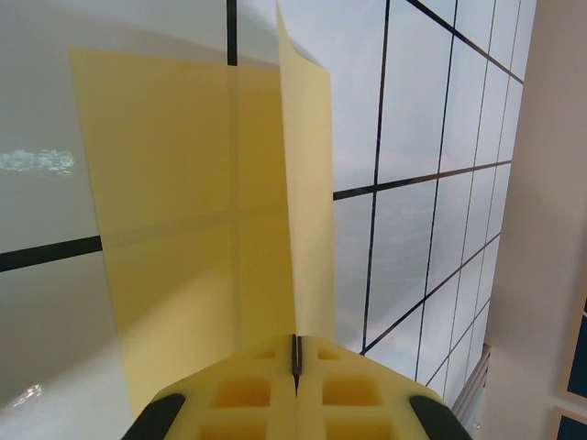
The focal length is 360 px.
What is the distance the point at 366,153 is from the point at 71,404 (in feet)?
0.507

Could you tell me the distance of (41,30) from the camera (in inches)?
2.90

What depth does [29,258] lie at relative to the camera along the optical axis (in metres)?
0.079

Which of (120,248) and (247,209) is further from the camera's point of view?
(247,209)

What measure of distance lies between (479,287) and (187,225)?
450 millimetres

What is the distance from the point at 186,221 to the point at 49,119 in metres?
0.043

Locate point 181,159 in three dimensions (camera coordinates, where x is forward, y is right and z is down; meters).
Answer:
(0.103, -0.032, -0.018)

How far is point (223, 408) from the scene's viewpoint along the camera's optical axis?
2.37 inches

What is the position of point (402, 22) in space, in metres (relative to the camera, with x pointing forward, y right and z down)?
(0.190, 0.058, -0.105)

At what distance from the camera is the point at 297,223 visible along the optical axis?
0.147m

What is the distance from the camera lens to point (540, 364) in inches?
22.34

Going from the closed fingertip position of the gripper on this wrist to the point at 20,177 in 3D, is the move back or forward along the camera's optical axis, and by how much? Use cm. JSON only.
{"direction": "back", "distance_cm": 1.9}

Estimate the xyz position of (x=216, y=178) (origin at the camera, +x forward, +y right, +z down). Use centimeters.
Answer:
(11.4, -2.4, -1.4)

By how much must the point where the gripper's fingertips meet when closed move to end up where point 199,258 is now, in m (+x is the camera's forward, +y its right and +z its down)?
(0.020, -0.030, -0.023)

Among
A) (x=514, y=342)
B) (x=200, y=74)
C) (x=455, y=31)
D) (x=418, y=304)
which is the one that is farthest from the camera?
(x=514, y=342)

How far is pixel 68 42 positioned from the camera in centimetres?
7.8

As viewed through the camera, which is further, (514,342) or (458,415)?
(514,342)

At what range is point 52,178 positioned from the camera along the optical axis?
80 millimetres

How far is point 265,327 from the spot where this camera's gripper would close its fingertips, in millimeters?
52

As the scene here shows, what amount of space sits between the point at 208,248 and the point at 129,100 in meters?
0.049

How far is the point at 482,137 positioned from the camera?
0.352 meters

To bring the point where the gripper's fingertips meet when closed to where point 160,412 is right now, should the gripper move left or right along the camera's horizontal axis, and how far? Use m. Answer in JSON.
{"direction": "left", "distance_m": 0.023}

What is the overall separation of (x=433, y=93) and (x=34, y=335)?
24.4 centimetres

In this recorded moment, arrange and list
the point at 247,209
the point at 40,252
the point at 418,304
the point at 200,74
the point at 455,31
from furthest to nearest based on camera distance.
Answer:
the point at 418,304
the point at 455,31
the point at 247,209
the point at 200,74
the point at 40,252

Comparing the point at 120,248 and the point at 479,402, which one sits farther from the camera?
the point at 479,402

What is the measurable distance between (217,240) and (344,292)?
0.093 meters

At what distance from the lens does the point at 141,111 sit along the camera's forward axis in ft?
0.303
